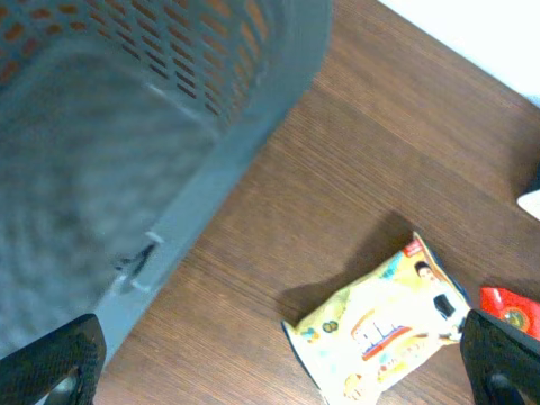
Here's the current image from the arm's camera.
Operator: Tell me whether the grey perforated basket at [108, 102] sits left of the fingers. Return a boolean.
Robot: True
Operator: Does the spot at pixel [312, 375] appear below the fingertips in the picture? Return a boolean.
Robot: True.
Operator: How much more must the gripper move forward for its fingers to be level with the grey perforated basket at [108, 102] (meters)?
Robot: ~0.326m.
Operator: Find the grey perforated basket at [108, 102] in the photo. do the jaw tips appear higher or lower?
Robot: Lower.
